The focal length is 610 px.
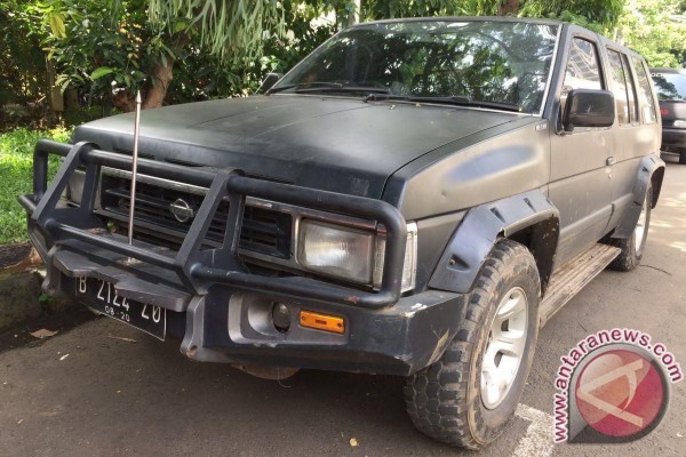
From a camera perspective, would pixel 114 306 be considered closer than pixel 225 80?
Yes

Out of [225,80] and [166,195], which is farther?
[225,80]

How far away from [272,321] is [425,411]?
72cm

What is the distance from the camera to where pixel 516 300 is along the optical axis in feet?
9.01

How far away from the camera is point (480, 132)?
2.60 metres

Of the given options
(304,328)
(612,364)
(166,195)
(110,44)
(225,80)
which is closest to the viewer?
(304,328)

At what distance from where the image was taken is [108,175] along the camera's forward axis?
2826mm

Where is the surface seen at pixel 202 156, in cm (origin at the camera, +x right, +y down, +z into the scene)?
(-57, -29, 247)

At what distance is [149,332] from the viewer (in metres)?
2.39

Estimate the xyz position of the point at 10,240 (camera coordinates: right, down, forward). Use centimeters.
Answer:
(-223, 8, 407)

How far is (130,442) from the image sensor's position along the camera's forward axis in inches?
102

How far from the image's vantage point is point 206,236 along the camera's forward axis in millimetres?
2451

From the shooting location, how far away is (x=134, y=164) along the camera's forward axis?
2.31 meters

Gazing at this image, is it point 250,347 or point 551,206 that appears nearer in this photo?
point 250,347

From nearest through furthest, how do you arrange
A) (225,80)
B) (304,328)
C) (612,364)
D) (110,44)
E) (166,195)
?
(304,328)
(166,195)
(612,364)
(110,44)
(225,80)

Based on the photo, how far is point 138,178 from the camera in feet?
8.42

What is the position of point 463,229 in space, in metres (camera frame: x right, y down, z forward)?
(0.46, 0.00, 2.33)

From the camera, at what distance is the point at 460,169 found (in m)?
2.33

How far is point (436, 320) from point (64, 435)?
5.63 ft

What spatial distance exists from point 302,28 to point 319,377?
5.61 meters

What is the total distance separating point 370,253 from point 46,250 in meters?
1.58

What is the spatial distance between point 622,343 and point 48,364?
3107mm

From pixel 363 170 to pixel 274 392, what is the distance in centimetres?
143
